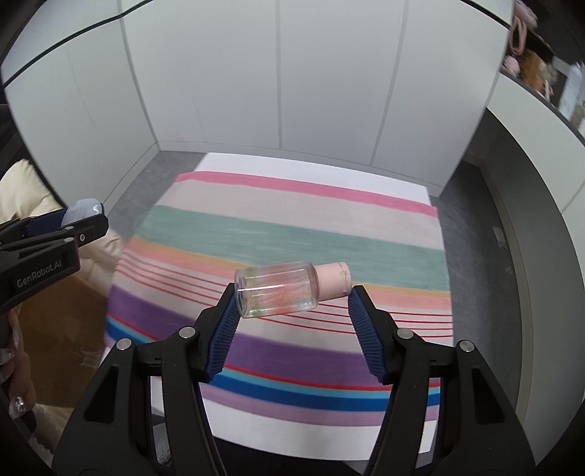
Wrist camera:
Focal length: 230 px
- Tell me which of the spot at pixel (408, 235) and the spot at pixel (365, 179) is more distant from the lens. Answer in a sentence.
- That would be the spot at pixel (365, 179).
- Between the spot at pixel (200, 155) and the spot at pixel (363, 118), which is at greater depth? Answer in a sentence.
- The spot at pixel (200, 155) is further.
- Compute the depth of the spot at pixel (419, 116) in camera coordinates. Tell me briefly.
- Depth: 761 millimeters.
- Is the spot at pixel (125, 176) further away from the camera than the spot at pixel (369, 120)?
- Yep
